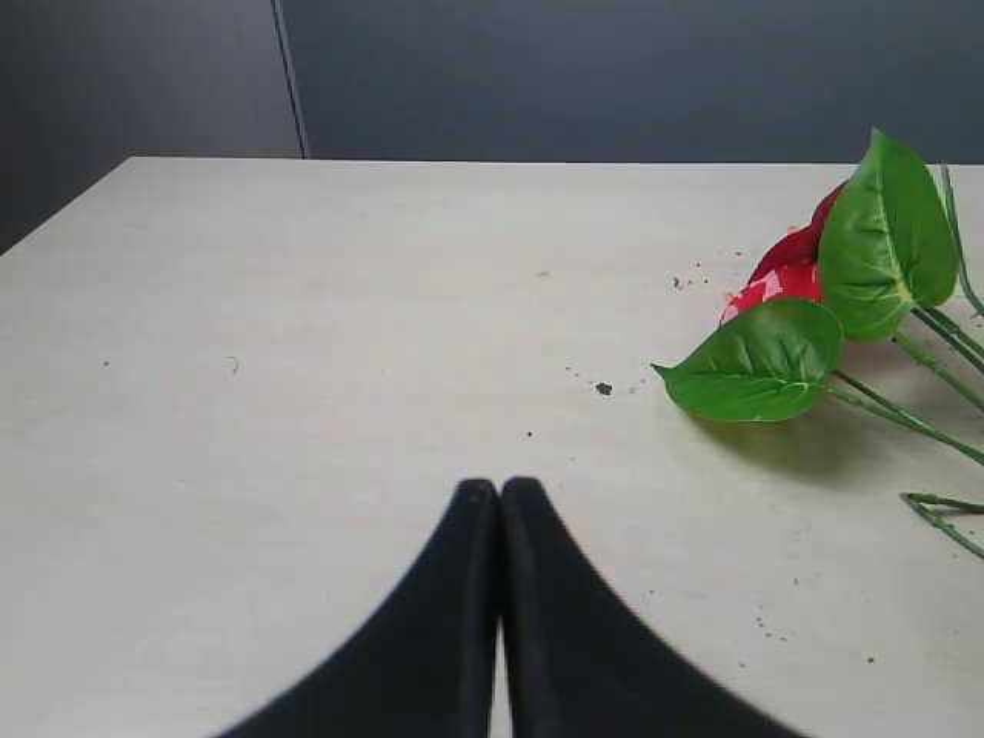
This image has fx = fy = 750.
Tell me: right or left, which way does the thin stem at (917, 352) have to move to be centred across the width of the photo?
left

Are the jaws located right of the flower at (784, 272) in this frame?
No.

